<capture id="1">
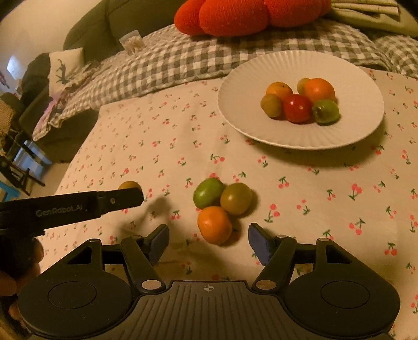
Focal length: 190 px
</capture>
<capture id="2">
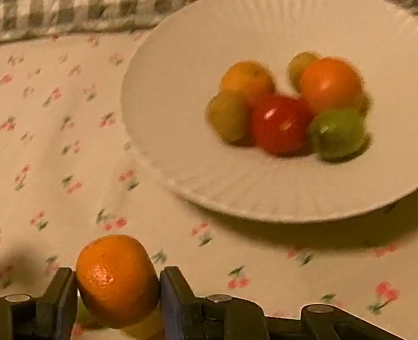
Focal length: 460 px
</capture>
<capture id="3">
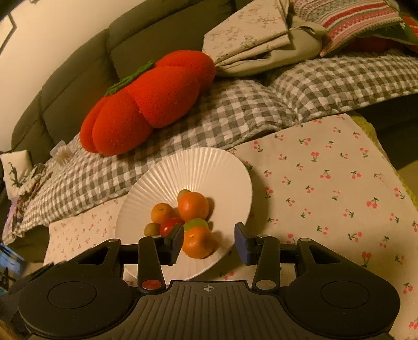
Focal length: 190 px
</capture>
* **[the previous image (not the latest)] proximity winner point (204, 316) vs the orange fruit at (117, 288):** Point (204, 316).
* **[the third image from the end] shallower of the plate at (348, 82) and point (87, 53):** The plate at (348, 82).
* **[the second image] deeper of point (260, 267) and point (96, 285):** Point (260, 267).
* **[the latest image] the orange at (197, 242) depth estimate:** 7.4 in.
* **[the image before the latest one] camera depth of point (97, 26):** 15.0 in.
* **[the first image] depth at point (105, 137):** 14.9 in.
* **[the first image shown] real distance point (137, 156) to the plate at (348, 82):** 13.1 in.
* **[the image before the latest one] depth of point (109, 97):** 13.2 in.
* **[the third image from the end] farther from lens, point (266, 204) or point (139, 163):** Point (139, 163).
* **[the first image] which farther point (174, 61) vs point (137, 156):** Point (174, 61).
